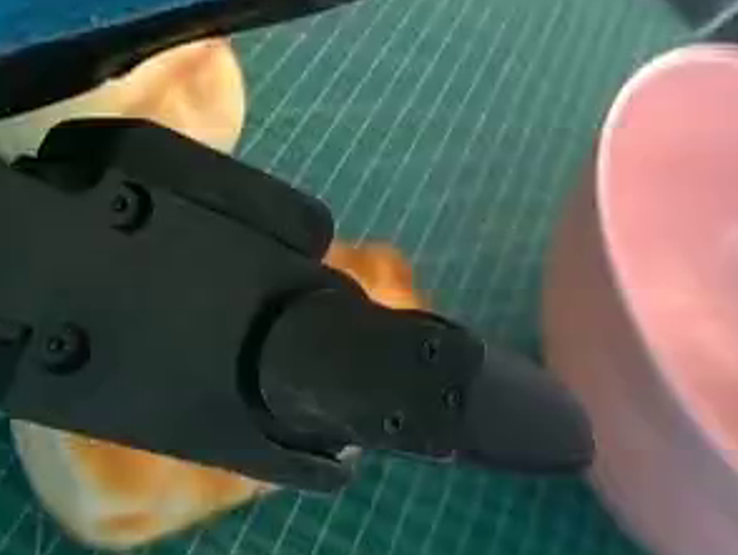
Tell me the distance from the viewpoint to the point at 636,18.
From the lens, the point at 636,18 is about 49.2 centimeters away.
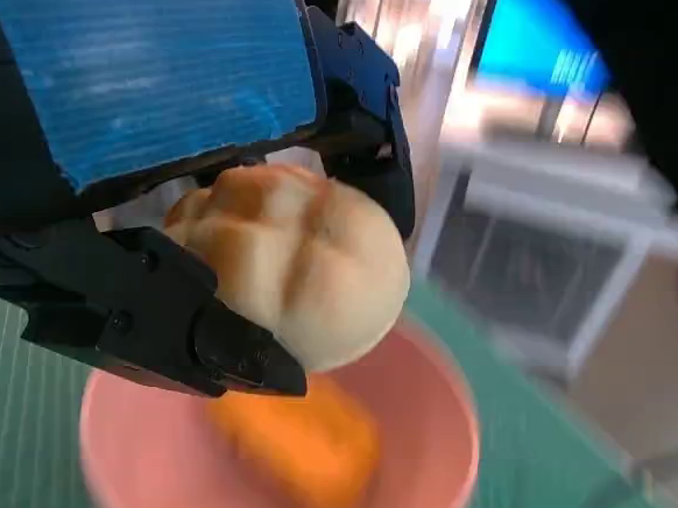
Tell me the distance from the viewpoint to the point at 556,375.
From the lens, the point at 556,375 is about 127.1 centimeters away.
